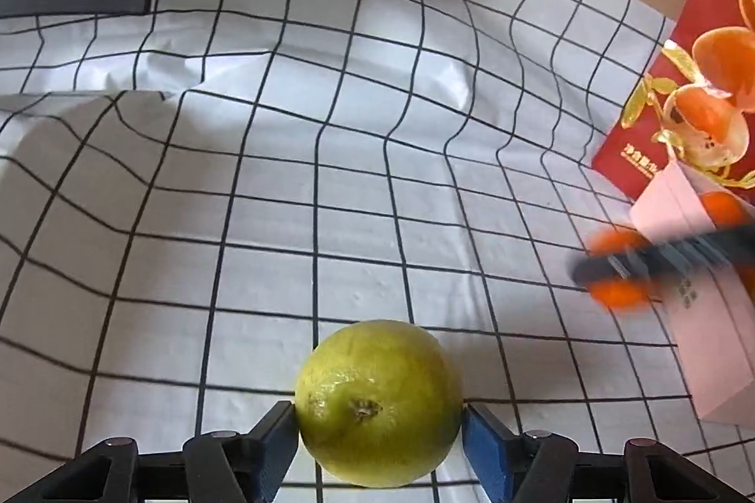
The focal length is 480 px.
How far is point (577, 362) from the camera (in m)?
0.246
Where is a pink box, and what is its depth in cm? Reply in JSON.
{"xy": [721, 336], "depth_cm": 24.2}
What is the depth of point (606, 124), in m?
0.393
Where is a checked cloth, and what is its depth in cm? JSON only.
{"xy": [183, 194], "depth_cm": 24.2}
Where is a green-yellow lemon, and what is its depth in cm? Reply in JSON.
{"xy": [379, 401], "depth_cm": 12.6}
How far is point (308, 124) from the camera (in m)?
0.289
